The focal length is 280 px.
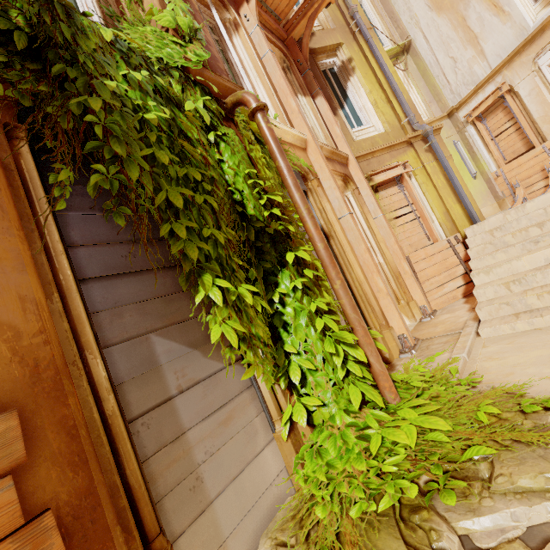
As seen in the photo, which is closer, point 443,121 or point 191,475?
point 191,475

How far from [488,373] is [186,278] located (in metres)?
3.71

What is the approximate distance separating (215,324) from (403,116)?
899 centimetres

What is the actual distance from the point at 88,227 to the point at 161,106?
4.62ft

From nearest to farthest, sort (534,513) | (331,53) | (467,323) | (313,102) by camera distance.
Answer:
(534,513)
(467,323)
(313,102)
(331,53)

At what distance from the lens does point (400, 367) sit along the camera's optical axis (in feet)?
15.0

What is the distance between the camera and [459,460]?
6.44 feet

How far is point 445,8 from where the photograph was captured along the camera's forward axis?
33.9ft

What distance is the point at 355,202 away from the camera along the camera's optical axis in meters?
7.15

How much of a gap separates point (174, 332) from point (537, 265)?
6.11 m

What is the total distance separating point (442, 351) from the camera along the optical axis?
436cm

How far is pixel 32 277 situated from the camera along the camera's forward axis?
1674 mm

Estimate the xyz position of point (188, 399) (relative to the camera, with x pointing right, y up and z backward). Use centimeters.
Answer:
(-72, -103, -228)

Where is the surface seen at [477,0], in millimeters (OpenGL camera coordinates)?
(6951, 9431, -9445)

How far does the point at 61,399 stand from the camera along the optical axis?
154cm

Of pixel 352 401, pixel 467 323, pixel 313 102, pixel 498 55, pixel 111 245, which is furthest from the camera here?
pixel 498 55

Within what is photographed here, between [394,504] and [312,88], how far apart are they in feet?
29.1

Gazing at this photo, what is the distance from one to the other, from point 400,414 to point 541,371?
1.79m

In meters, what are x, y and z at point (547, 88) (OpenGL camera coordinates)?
(8.56, 5.86, -8.62)

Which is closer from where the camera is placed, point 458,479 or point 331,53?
point 458,479

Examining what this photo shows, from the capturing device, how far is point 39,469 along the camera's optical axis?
1377 mm

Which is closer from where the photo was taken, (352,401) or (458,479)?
(458,479)

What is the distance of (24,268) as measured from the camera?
1.65m
